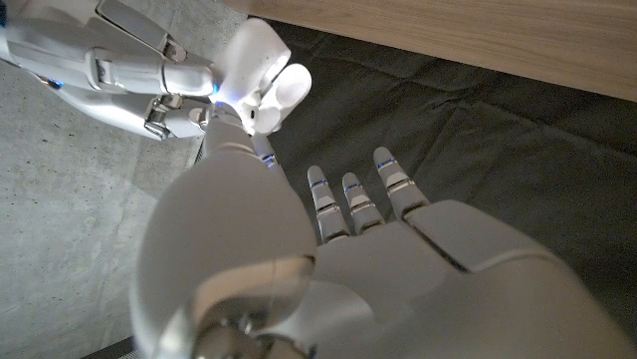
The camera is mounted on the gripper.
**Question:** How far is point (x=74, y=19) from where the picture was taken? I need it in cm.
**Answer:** roughly 16.9 cm

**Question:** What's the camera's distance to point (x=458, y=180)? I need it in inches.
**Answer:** roughly 17.4 in

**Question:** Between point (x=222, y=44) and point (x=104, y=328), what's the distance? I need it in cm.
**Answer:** roughly 127.8 cm

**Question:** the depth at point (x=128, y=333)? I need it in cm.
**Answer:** roughly 113.8 cm

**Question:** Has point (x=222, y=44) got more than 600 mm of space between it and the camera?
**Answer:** yes

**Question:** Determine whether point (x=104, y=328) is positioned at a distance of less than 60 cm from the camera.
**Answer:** no

